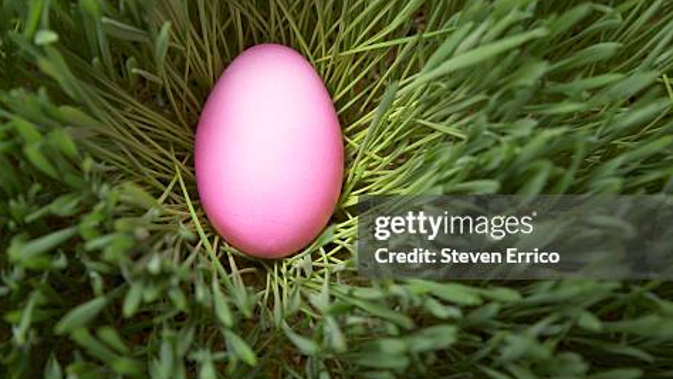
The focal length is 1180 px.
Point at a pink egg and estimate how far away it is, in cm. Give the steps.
Position in the image: (269, 152)
Edges: (269, 44), (269, 257)
Size in the image = 257 - 44 = 213 px
True size ~ 5.7 cm
Distance from the camera = focal length * true size / size in the image = 1180 * 5.7 / 213 = 31.6 cm
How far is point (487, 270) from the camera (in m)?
0.294
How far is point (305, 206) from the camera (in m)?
0.314
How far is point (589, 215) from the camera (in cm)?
28.4
